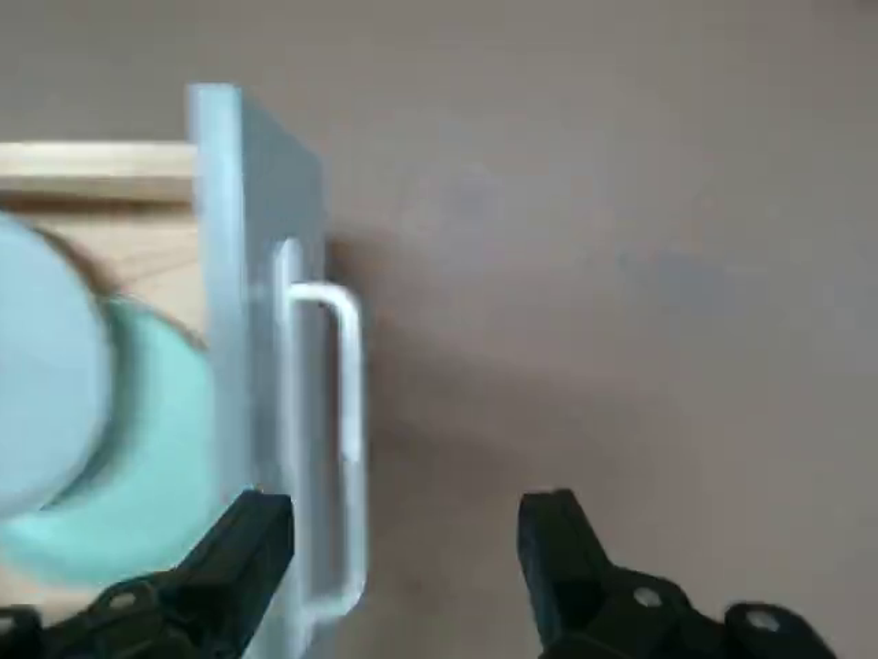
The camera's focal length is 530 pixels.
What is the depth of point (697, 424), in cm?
51.3
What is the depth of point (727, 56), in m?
0.471
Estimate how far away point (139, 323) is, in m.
0.325
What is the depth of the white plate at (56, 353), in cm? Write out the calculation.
True span ≈ 14.6 cm
Edges: (56, 251), (56, 496)
Span in the image = 496 − 251 = 245 px
Depth = focal length × true span ÷ span in the image = 530 × 14.6 ÷ 245 = 31.6 cm
